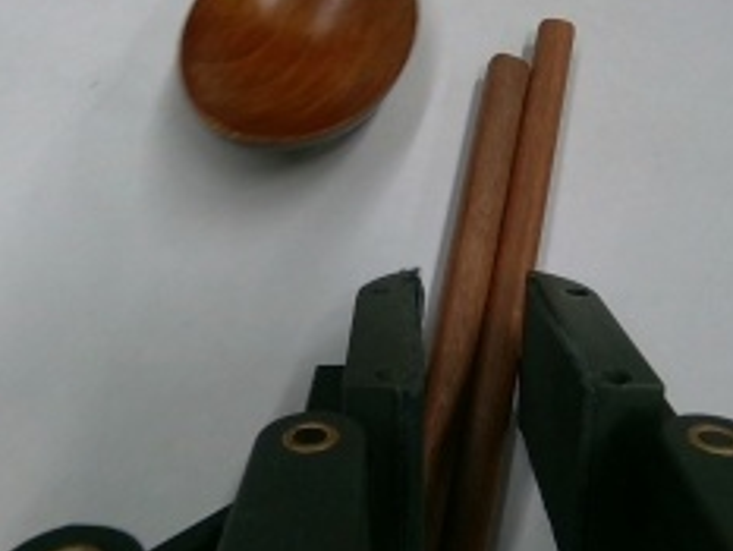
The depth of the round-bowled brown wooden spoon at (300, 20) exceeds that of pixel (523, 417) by 3.5 cm.
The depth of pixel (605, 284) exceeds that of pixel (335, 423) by 5.1 cm.
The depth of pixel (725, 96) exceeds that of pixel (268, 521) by 8.2 cm.
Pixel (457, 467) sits 9.1 cm from the camera.
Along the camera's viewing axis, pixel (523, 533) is 9.3 cm out.
